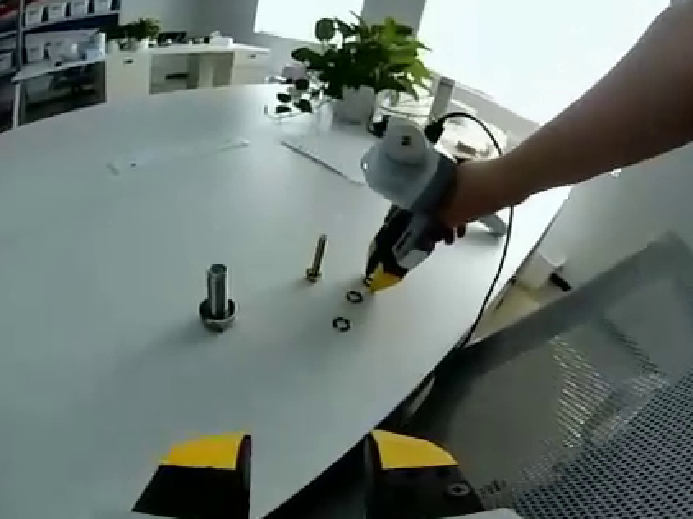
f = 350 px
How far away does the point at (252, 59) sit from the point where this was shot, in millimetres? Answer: That's 3135 millimetres.
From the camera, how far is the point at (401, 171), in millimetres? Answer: The camera is 294 millimetres from the point at (401, 171).
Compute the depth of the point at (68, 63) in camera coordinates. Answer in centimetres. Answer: 188.5 centimetres, roughly.
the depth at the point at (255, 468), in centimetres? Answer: Approximately 22.6 centimetres.
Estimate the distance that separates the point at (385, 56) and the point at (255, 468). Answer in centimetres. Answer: Around 101.4 centimetres, point to point.
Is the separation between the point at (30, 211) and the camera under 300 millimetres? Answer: No.
